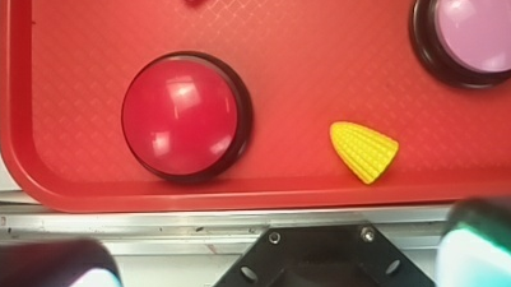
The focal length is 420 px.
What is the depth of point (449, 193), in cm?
27.6
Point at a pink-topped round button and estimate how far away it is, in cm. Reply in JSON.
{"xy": [486, 19], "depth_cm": 26.8}
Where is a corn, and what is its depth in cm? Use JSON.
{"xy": [363, 151], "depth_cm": 27.1}
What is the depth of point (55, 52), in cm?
29.7
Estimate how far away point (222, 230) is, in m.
0.288
